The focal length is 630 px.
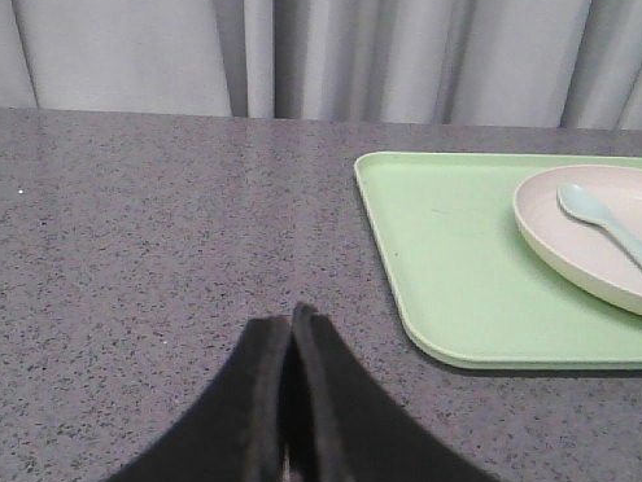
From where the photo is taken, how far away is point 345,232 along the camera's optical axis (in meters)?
0.475

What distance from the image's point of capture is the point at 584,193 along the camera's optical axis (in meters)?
0.518

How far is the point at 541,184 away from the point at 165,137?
1.104 feet

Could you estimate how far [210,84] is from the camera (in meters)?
0.635

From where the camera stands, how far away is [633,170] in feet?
1.756

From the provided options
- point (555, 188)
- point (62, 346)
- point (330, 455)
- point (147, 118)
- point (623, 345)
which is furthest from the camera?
point (147, 118)

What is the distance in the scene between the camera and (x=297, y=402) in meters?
0.105

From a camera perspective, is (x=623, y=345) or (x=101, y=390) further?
(x=623, y=345)

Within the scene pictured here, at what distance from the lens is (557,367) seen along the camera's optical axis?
1.171 feet

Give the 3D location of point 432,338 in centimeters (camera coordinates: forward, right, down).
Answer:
(37.8, 6.5, 5.7)

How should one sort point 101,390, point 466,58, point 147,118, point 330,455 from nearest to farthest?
1. point 330,455
2. point 101,390
3. point 147,118
4. point 466,58

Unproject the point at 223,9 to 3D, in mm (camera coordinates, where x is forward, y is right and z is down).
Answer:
(609, -95, -226)

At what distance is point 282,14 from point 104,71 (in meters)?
0.186

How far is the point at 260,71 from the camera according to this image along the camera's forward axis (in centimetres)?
63.5

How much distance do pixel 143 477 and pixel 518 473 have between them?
0.907ft

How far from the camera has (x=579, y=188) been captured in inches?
20.60

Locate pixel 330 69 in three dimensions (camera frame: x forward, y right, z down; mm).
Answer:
(648, 9, -177)

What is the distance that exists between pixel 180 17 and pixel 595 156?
1.338 feet

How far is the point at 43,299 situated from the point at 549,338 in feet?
0.993

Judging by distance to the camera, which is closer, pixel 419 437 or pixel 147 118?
pixel 419 437

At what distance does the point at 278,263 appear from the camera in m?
0.433

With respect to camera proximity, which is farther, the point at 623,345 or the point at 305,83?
the point at 305,83

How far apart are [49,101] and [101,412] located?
42.8 centimetres
